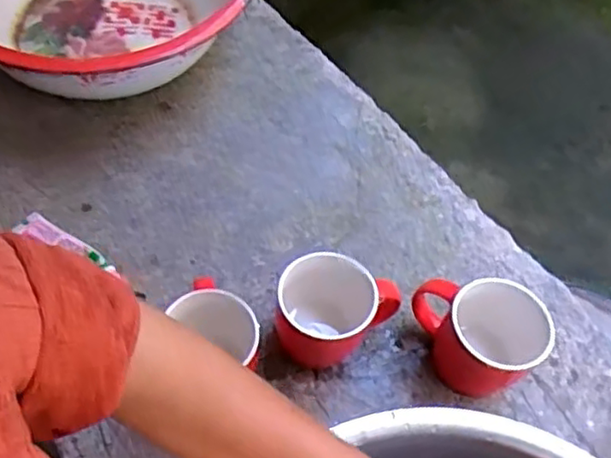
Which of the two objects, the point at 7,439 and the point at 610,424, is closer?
the point at 7,439

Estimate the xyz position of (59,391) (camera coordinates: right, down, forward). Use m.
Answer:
(-0.125, 0.083, 0.333)

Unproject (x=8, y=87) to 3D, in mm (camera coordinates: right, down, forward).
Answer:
(-329, -157, 744)

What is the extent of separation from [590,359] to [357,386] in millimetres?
220

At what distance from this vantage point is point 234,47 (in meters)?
0.848

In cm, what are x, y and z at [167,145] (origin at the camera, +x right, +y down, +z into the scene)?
(-14.8, -8.9, 73.2)

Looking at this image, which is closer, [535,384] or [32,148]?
[535,384]

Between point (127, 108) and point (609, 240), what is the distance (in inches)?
56.75

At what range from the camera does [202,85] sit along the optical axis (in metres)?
0.799

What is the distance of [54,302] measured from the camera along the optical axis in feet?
1.080

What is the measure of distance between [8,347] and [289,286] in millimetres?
325

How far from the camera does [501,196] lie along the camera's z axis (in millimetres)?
1834

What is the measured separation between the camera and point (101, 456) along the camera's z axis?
547mm

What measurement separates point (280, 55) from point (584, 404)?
0.510 metres

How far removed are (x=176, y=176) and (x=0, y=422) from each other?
490 mm

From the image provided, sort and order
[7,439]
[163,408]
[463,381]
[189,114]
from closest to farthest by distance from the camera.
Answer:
1. [7,439]
2. [163,408]
3. [463,381]
4. [189,114]

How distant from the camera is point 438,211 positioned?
0.719 m

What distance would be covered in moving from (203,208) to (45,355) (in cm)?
39.0

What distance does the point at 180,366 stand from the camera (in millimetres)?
376

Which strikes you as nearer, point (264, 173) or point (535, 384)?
point (535, 384)

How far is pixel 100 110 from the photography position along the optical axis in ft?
2.479

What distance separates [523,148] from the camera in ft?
6.393

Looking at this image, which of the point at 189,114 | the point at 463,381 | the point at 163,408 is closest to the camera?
the point at 163,408
